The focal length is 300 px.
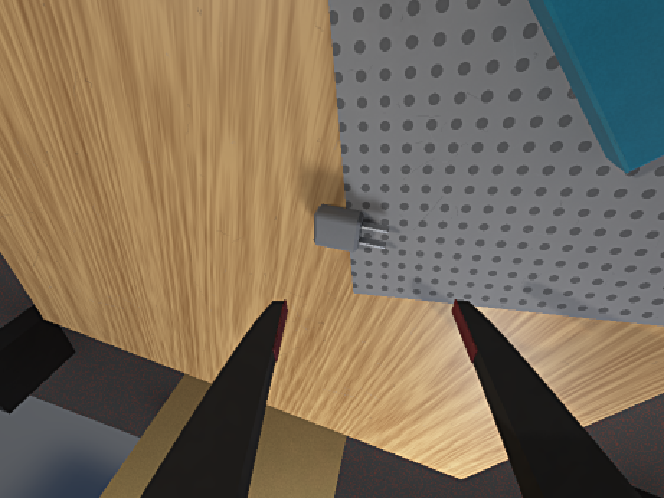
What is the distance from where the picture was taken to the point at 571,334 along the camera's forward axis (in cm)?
21.5

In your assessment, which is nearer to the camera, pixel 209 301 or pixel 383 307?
pixel 383 307

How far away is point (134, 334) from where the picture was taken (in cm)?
40.1

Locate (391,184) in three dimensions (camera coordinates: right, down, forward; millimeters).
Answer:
(36, -39, 180)

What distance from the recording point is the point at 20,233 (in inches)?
12.74

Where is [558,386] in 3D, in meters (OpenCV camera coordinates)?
(0.198, 0.119, 0.252)

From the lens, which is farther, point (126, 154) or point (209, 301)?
point (209, 301)

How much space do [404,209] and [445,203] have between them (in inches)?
0.98

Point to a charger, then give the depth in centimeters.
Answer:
(343, 229), 18.9 centimeters

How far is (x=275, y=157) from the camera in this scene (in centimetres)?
19.3

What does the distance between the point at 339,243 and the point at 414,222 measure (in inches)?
1.99

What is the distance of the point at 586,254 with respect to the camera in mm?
174

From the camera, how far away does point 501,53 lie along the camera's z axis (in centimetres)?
13.1

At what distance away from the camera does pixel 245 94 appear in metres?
0.174

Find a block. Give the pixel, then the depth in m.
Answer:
[630,59], 0.105 m

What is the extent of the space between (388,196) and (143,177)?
186mm

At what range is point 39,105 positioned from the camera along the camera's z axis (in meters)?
0.217

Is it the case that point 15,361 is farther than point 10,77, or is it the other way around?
point 15,361

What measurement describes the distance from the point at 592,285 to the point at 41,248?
0.500m
